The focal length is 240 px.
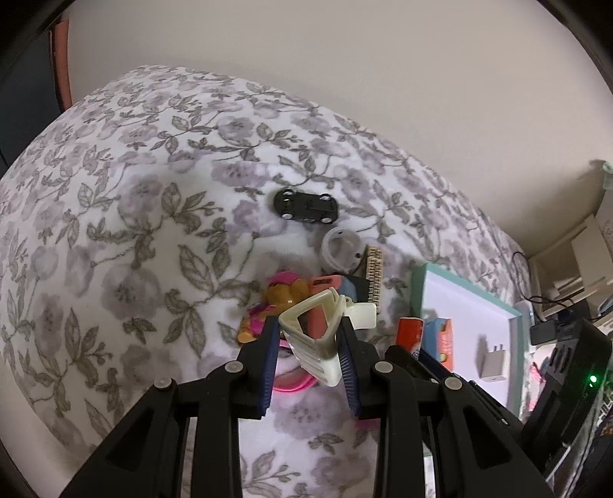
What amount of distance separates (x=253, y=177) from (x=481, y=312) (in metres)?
0.394

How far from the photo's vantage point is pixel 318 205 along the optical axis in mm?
254

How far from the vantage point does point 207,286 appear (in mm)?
209

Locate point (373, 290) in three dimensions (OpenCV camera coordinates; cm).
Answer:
(7.2, 2.9, 24.2)

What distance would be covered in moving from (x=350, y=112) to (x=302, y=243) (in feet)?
1.121

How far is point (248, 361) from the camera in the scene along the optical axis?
83 millimetres

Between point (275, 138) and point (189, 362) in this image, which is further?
point (275, 138)

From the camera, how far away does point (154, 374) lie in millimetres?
160

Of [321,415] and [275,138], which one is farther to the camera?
[275,138]

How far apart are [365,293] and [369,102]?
39.2 cm

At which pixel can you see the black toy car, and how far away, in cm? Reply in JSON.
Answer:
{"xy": [306, 205], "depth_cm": 25.4}

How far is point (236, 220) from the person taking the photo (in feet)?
0.808

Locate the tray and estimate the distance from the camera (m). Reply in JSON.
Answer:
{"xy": [417, 302], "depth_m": 0.246}

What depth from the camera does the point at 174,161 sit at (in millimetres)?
256

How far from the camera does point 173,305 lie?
0.627ft

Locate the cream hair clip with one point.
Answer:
[320, 337]

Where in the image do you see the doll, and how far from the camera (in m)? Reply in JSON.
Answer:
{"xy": [276, 306], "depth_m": 0.189}

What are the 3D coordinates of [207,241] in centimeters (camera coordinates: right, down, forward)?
(-10.0, -2.3, 22.7)

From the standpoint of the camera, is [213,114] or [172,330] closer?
[172,330]

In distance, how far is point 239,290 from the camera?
0.217 m

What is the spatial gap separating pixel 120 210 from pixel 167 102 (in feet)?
0.868
